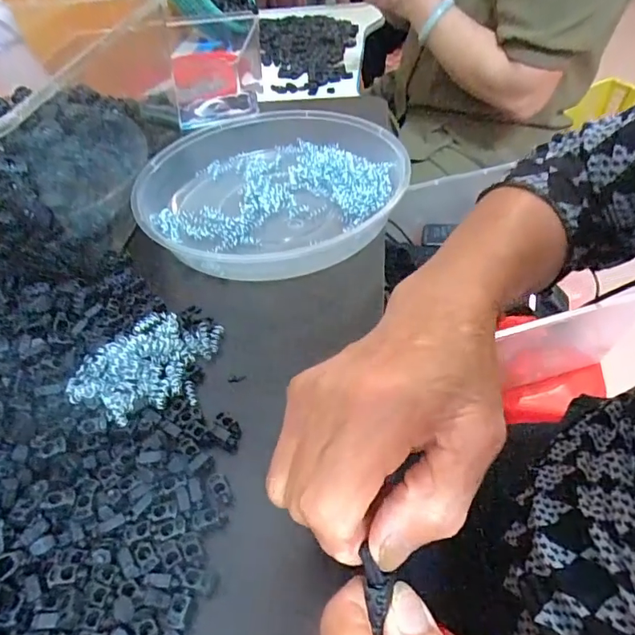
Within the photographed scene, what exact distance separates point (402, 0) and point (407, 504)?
0.824 metres

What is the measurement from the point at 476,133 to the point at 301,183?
0.506 m

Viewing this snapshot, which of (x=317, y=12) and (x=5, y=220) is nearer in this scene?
(x=5, y=220)

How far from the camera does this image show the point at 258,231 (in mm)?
407

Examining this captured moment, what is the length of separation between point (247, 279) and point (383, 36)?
1013 millimetres

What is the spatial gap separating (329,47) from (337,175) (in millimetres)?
694

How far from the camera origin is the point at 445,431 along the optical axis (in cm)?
16.4

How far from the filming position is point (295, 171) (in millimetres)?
465

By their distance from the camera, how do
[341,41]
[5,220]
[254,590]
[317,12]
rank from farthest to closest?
[317,12] > [341,41] > [5,220] > [254,590]

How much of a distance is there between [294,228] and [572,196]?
0.708ft

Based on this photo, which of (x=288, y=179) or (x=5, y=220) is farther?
(x=288, y=179)

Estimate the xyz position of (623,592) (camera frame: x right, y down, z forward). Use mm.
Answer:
(142, 127, 221)

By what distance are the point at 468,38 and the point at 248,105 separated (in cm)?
37.4

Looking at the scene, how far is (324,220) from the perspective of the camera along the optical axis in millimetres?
412

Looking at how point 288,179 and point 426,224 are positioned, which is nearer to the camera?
point 288,179

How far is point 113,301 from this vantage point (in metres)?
0.358

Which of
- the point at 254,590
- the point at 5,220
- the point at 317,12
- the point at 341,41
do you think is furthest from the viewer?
the point at 317,12

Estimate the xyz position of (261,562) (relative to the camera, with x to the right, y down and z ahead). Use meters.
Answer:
(-0.028, 0.122, 0.237)

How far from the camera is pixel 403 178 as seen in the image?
0.386 m

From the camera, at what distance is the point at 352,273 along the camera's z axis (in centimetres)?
36.9

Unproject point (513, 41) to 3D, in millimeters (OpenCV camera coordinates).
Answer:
(266, -375, 648)

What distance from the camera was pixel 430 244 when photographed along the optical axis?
688 mm

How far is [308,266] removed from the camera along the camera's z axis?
0.370 metres
